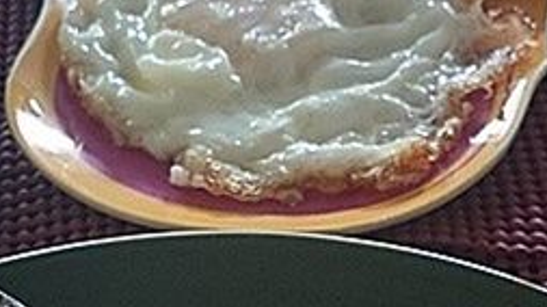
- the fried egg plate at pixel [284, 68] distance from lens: 52cm
